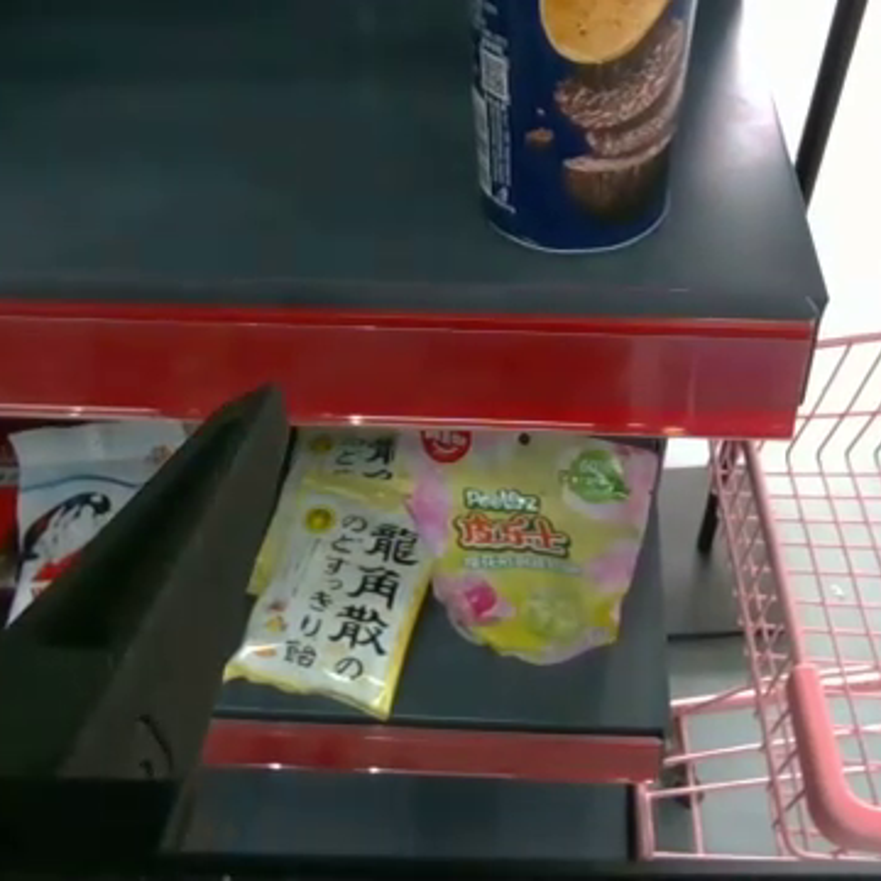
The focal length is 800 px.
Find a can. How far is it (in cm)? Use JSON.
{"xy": [583, 59], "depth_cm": 20.9}
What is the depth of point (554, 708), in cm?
59.5
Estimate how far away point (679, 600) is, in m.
1.174
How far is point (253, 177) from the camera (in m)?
0.297
